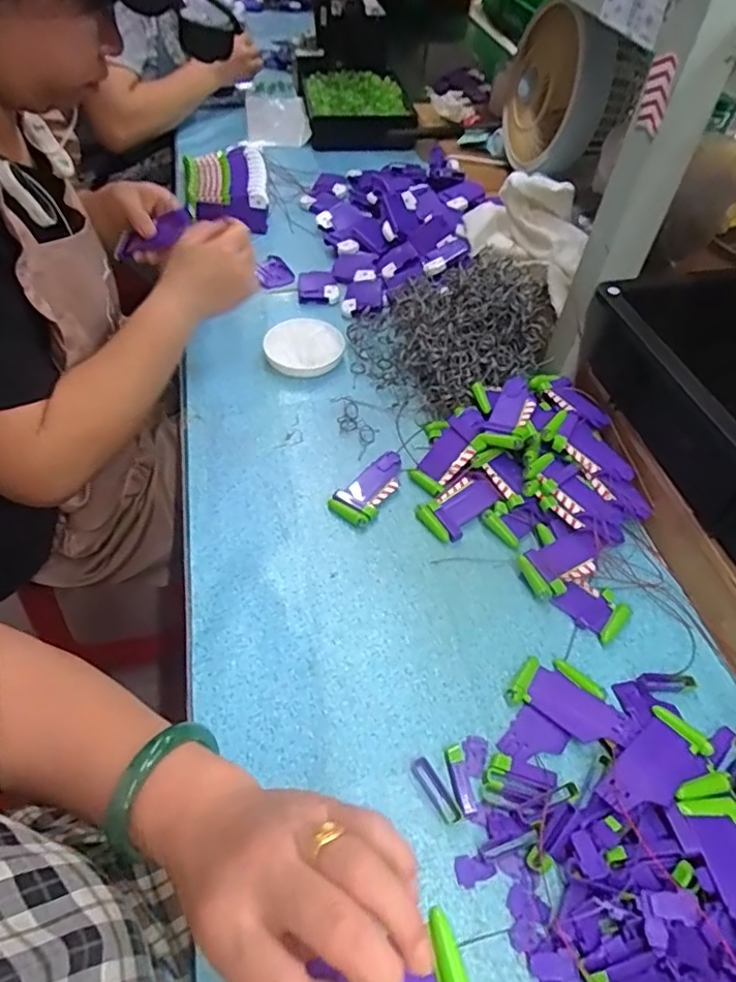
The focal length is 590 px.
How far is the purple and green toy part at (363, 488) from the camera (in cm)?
56.6
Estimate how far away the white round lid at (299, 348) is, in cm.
69.0
